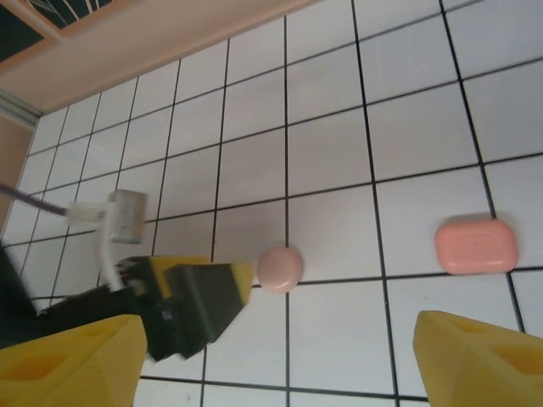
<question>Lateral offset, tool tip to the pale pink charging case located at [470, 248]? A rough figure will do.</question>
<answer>16 cm right</answer>
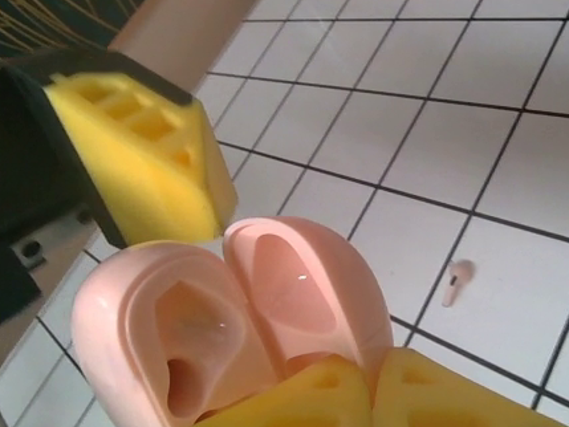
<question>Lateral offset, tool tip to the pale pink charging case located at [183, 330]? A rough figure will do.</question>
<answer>3 cm left</answer>
